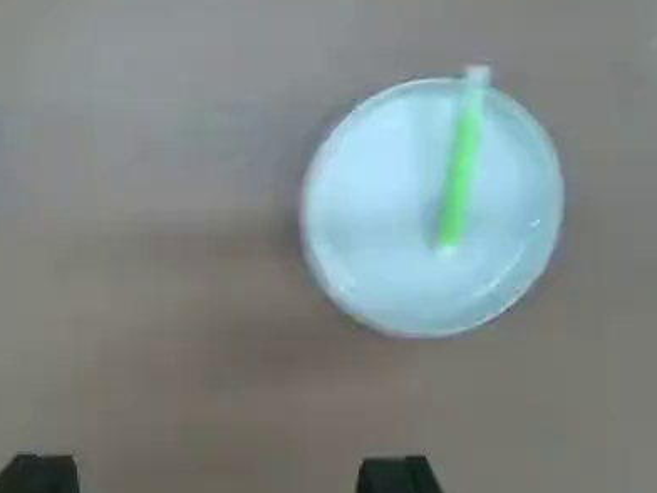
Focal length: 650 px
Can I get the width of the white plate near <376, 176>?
about 19 cm

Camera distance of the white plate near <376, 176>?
about 47 cm

